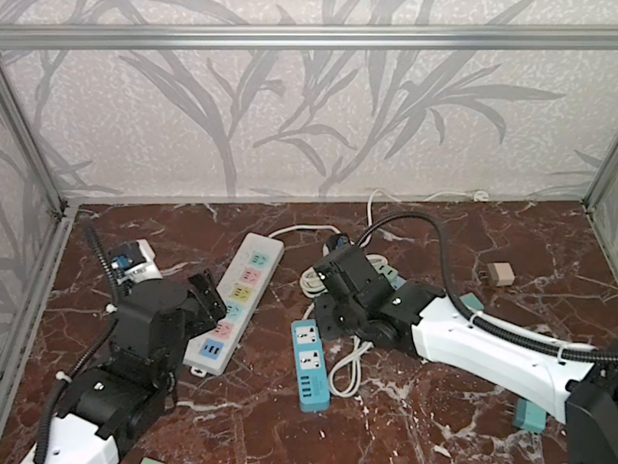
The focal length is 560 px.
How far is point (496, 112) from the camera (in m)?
1.123
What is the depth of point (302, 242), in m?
1.181
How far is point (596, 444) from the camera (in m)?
0.478
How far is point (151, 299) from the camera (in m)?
0.573
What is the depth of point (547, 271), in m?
1.137
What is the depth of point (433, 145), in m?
1.188
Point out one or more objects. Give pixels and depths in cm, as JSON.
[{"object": "pink adapter", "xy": [502, 275], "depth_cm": 109.7}]
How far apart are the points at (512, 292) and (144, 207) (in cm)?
79.8
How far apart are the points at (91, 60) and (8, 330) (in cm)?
54.0
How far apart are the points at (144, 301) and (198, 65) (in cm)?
61.1
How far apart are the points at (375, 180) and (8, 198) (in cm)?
75.9
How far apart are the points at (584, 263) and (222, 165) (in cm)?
78.2
